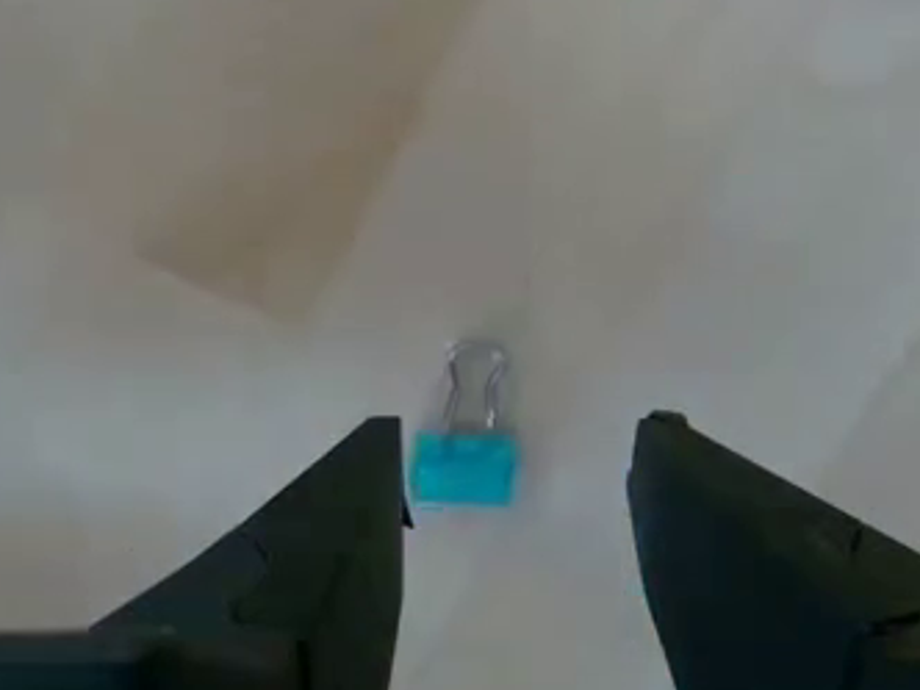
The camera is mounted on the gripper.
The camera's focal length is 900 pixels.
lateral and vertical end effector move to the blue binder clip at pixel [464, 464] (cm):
0.8 left and 1.5 down
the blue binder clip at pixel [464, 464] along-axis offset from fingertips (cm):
2.6
